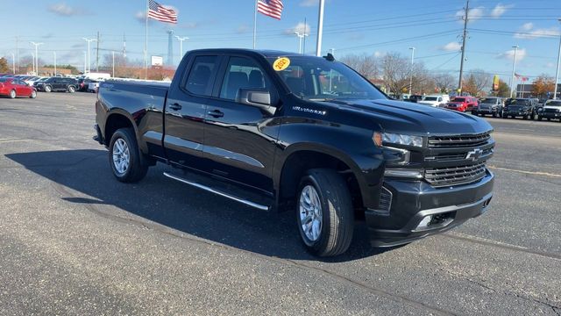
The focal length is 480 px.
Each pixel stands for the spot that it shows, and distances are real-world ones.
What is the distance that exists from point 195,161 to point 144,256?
170 cm

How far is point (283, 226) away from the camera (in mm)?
5352

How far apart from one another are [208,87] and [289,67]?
44.2 inches

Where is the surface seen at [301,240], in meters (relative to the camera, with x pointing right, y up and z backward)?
(0.21, -0.79, -4.58)

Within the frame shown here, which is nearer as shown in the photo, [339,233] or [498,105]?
[339,233]

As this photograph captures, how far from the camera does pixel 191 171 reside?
5984mm

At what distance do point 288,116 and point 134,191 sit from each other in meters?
3.08

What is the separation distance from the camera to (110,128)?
24.8 feet

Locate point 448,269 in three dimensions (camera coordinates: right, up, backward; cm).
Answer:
(151, -99, -429)

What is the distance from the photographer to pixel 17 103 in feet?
86.0

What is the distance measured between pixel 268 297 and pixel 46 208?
3.47 metres

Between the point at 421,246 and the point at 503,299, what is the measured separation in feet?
4.01

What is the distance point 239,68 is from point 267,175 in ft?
4.47

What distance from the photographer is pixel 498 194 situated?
288 inches

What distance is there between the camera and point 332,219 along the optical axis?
4121 mm

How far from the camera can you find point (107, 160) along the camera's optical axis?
29.9 feet

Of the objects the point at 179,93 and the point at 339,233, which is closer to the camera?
the point at 339,233

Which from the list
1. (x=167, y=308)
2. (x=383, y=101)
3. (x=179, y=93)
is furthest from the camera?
(x=179, y=93)

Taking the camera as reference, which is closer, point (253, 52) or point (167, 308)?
point (167, 308)

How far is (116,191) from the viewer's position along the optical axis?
21.7 ft

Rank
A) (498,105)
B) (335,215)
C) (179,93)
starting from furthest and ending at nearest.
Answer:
(498,105), (179,93), (335,215)

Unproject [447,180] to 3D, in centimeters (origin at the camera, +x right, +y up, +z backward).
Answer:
(142, -19, -405)

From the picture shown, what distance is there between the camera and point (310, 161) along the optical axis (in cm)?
463
